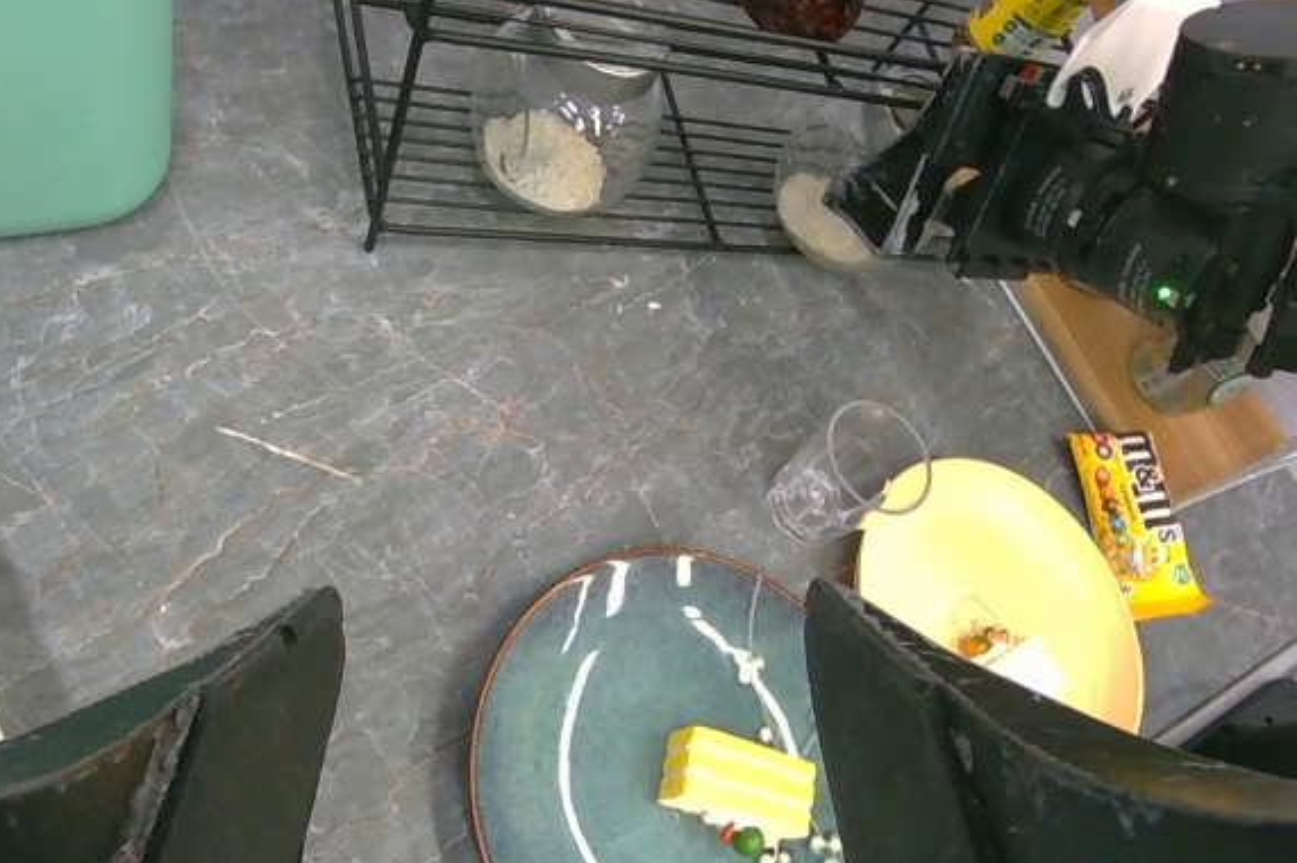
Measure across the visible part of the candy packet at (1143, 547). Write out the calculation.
Real size ≈ 12.5 cm
Edges: (1103, 433), (1167, 615)
Size in pixels = √((1167 - 1103)² + (615 - 433)²) = 193 px
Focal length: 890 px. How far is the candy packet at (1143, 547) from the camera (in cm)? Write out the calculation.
Depth = focal length · real size / size in pixels = 890 · 12.5 / 193 = 57.6 cm
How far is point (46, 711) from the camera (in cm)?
34.5
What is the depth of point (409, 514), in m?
0.428
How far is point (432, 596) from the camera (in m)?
0.418
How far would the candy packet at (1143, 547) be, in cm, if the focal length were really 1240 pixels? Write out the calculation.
Depth = focal length · real size / size in pixels = 1240 · 12.5 / 193 = 80.3 cm
